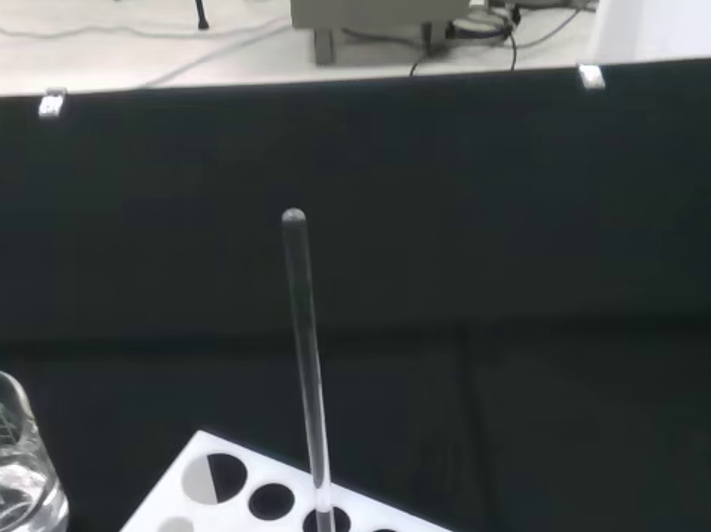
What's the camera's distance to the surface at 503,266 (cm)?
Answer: 66.4
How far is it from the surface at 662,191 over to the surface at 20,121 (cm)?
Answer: 56.0
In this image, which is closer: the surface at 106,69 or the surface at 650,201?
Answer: surface at 650,201
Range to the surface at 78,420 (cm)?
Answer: 56.1
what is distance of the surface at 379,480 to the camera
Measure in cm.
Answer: 52.3
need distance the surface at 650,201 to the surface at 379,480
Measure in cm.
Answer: 33.7
